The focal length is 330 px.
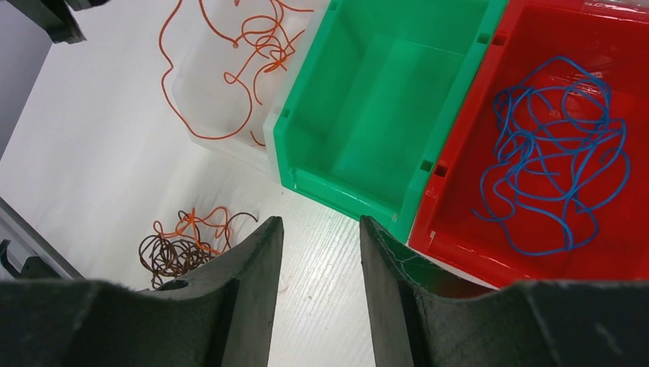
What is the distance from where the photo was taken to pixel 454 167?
207 mm

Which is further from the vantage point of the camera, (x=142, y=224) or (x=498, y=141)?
(x=142, y=224)

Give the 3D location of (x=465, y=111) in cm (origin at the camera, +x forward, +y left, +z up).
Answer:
(20.5, -8.9, 4.6)

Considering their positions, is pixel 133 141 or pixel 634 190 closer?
pixel 634 190

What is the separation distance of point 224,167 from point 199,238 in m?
0.083

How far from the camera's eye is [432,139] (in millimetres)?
211

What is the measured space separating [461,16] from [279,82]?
0.184m

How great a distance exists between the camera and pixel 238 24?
34.9 cm

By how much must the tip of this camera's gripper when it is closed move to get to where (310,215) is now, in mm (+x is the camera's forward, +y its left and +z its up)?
(169, 10, -13)

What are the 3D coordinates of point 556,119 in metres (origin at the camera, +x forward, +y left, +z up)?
(0.249, -0.177, 0.049)

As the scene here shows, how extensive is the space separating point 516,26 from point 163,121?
0.377m

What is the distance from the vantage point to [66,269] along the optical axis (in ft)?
1.427

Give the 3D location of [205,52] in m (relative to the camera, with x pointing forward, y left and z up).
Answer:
(0.311, 0.111, 0.125)

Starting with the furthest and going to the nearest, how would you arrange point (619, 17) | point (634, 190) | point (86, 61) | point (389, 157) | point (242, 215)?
point (86, 61) > point (242, 215) > point (389, 157) > point (634, 190) > point (619, 17)

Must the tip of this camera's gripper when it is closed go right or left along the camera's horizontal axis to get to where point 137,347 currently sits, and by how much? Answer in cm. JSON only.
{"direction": "left", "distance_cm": 2.1}

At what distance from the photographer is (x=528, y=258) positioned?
23.4cm

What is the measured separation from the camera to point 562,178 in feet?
0.789

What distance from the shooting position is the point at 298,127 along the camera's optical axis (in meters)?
0.263

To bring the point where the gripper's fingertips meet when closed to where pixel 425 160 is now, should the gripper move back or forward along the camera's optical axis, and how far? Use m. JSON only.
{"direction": "forward", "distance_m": 0.062}

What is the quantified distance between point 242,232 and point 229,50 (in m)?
0.189

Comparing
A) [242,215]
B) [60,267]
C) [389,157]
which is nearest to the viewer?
[389,157]

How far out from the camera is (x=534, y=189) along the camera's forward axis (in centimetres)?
24.5

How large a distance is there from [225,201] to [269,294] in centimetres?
26.5

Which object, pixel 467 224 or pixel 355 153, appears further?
pixel 355 153

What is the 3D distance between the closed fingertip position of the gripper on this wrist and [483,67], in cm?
14.6

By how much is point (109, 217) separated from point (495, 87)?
453mm

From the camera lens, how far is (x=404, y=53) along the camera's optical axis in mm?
303
